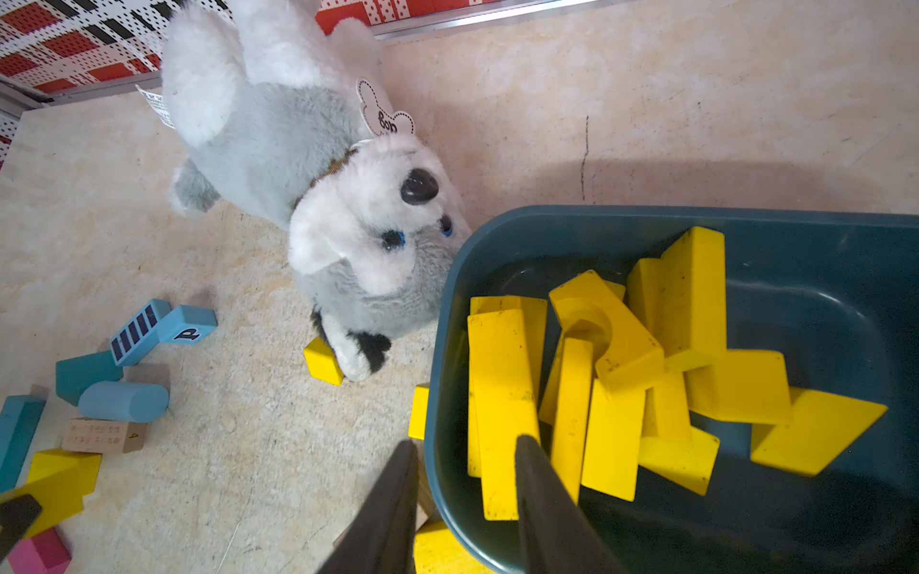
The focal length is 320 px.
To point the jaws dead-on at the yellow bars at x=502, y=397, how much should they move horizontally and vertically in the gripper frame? Right 1.9 centimeters, down 3.2 centimeters
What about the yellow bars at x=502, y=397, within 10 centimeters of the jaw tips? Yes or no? Yes
